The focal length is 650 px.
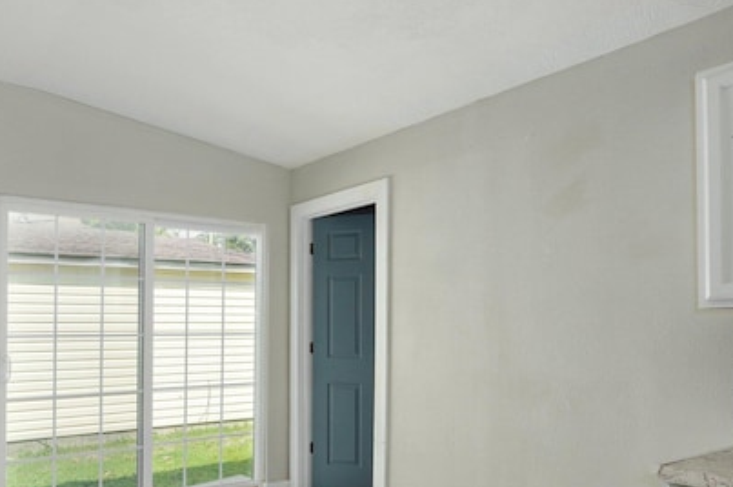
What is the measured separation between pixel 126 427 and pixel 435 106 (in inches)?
104

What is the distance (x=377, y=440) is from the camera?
151 inches

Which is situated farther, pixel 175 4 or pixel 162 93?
pixel 162 93

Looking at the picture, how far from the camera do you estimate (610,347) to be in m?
2.77

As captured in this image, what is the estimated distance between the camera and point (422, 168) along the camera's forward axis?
370 cm

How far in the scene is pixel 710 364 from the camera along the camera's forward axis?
2.47m

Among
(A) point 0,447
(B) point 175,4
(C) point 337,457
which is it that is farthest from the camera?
(C) point 337,457

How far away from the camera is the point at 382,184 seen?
394cm

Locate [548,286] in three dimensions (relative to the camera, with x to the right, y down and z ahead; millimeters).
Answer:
(796, 197, 3022)

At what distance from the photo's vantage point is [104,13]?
108 inches

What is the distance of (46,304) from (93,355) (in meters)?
0.42

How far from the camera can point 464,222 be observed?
3439mm

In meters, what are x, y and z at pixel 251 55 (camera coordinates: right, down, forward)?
(-0.55, -0.89, 3.12)

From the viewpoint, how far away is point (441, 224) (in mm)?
3571

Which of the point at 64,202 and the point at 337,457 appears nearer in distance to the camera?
the point at 64,202

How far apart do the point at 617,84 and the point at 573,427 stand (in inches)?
56.4

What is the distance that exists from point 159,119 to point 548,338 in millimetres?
2602

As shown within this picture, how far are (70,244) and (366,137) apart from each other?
6.24ft

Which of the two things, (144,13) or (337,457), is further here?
(337,457)

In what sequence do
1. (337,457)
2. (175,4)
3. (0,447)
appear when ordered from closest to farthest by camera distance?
(175,4), (0,447), (337,457)

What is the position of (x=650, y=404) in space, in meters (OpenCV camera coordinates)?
(1.07, 0.62, 2.62)

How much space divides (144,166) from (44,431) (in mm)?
1734

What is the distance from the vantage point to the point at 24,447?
345 centimetres
